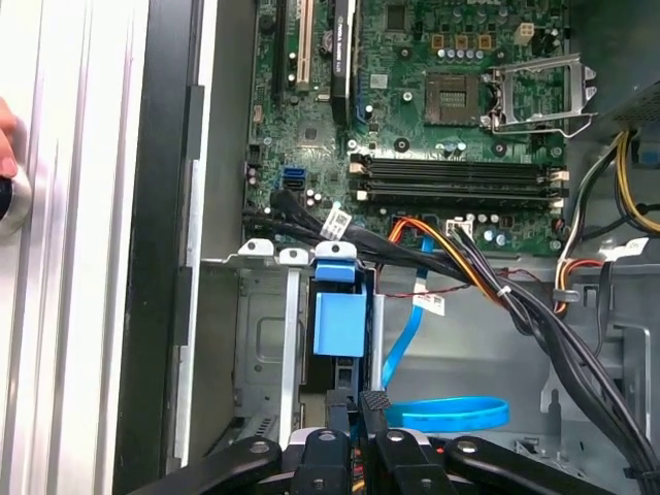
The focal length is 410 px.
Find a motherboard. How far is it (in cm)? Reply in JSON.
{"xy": [382, 119], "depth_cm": 32.0}
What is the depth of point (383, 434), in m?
0.116
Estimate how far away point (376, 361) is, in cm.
18.2
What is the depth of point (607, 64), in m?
0.274
